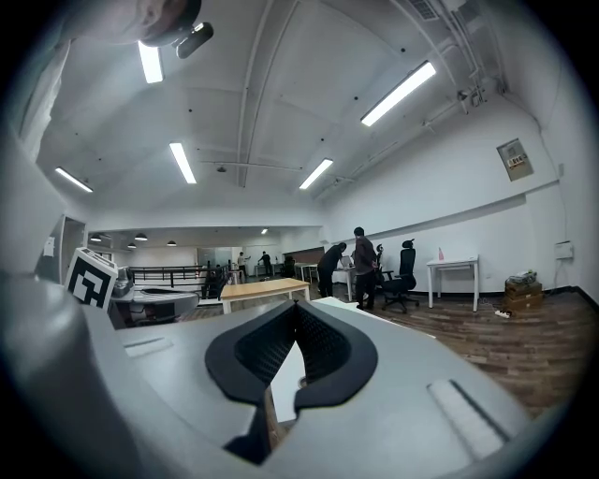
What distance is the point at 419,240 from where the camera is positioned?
6.803ft

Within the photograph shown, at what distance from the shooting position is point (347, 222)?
3.58 metres

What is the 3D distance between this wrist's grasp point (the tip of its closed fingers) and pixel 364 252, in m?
2.28

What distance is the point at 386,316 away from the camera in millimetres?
1699

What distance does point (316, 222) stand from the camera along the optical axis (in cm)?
427.5

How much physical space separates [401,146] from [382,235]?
1849 millimetres

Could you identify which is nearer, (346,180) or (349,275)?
(349,275)

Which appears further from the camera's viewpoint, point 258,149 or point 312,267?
point 312,267

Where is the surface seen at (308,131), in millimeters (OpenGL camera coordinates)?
(189, 1770, -2166)

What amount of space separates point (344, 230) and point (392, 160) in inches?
80.44

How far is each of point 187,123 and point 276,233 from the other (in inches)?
166.64

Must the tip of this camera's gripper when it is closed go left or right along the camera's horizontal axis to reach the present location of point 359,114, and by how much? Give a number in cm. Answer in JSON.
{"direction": "right", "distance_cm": 99.7}

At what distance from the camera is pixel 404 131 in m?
1.77

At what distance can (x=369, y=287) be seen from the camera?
217.3 centimetres

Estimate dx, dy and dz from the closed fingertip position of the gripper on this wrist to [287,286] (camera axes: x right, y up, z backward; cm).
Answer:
(-12.0, -65.0, -165.6)

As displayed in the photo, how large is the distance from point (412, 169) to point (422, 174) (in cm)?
22.0

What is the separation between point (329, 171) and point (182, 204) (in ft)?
12.39

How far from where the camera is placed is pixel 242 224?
3.44 metres

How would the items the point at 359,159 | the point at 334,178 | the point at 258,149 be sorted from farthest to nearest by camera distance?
1. the point at 334,178
2. the point at 359,159
3. the point at 258,149

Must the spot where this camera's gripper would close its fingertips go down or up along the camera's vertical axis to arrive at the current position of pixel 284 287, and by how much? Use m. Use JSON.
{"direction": "down", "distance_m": 0.648}

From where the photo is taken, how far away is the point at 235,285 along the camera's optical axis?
194.5 centimetres

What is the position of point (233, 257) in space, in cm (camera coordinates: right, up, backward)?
(-222.0, -87.4, -462.1)

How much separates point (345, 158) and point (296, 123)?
1372 millimetres

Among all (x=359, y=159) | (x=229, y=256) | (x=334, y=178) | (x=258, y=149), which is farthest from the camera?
(x=229, y=256)

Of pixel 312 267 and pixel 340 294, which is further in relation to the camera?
pixel 312 267

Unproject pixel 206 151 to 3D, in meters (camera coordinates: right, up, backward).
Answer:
(-1.849, 1.655, -2.346)

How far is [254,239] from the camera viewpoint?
4909 mm
